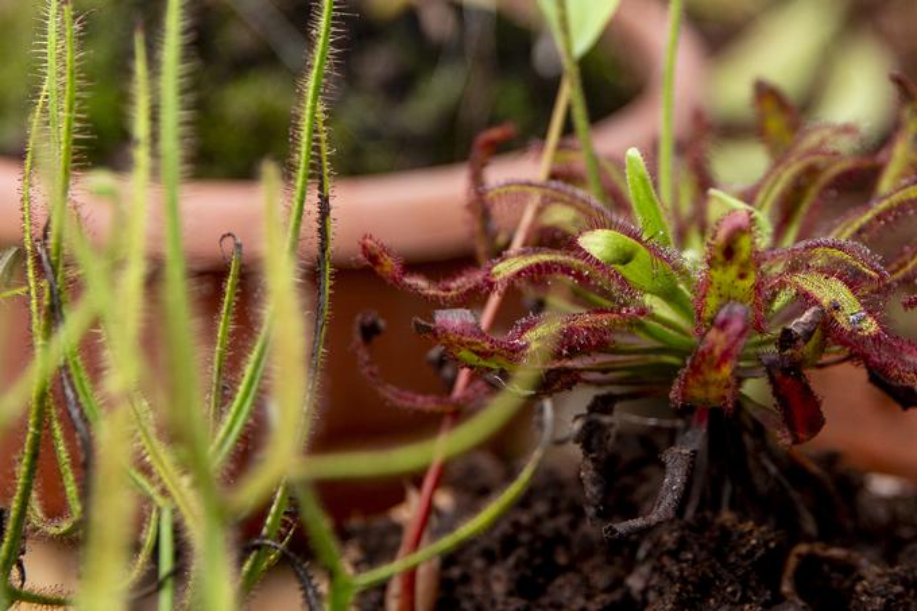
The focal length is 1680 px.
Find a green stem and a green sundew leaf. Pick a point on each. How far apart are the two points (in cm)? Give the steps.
Green stem: at (428, 447), depth: about 22.7 cm
Green sundew leaf: at (281, 355), depth: about 19.7 cm
Difference across the image: about 2.1 cm
Depth difference = 22.7 - 19.7 = 3.0 cm
Total distance = sqrt(difference across the image^2 + depth difference^2) = sqrt(2.1^2 + 3.0^2) = 3.7 cm
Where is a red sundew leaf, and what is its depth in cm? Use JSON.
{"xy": [525, 335], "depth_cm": 25.0}
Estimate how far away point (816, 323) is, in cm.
24.3
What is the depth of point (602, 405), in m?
0.272
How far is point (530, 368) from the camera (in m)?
0.253
